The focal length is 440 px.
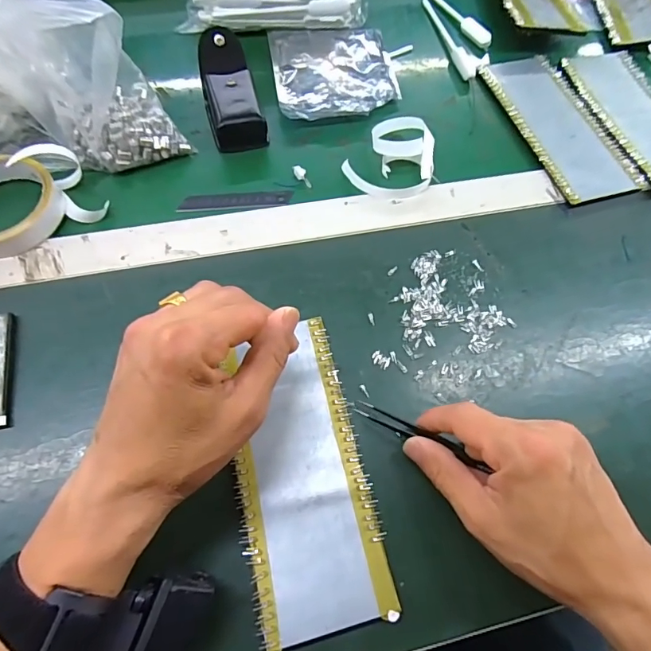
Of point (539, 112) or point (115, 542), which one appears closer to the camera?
point (115, 542)

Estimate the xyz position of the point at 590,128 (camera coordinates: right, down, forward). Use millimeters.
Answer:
(269, -200, 449)

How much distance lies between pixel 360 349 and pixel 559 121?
32.7 centimetres

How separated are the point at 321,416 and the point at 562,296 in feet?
0.76

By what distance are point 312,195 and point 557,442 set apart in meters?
0.28

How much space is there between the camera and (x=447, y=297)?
366mm

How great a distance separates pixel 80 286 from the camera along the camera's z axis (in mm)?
343

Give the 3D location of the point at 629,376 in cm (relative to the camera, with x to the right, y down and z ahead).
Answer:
(23.7, 4.0, 34.7)

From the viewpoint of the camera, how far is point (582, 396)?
33.8cm

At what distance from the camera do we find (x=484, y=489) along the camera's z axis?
0.852 ft

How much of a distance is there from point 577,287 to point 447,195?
13.9 centimetres

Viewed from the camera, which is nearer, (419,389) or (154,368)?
(154,368)

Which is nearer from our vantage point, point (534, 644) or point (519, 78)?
point (534, 644)

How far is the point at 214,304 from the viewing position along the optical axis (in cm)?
23.3

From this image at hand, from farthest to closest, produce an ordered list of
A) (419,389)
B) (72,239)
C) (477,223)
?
(477,223) → (72,239) → (419,389)

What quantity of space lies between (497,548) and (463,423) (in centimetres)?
6.9

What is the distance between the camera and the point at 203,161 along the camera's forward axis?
1.380 ft

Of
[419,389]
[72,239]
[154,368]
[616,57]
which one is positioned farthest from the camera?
[616,57]

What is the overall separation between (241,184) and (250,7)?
8.07 inches

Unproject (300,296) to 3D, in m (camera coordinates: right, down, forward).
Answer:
(-0.020, -0.023, 0.358)

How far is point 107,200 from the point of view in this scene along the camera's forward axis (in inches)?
15.40

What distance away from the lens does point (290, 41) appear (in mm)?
471

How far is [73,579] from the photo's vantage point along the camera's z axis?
19.9 cm
